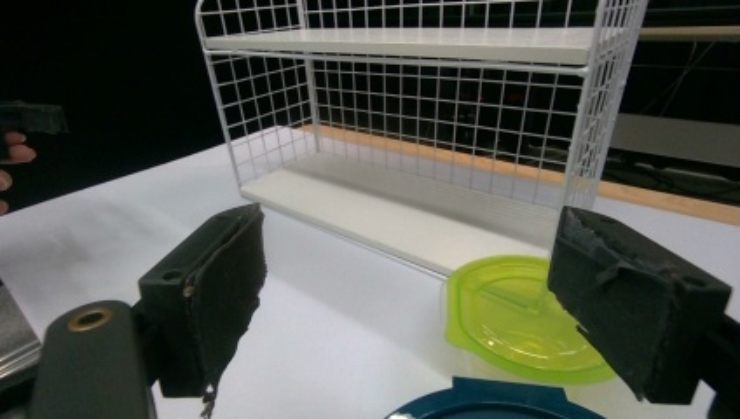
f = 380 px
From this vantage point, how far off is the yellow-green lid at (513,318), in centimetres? ~22.9 centimetres
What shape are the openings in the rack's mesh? Square or rectangular
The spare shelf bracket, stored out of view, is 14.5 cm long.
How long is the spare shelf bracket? The spare shelf bracket is 14.5 cm long.
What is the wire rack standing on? The wire rack is standing on a white table surface.
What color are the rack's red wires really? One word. White
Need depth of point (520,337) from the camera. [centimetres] ~21.3 centimetres
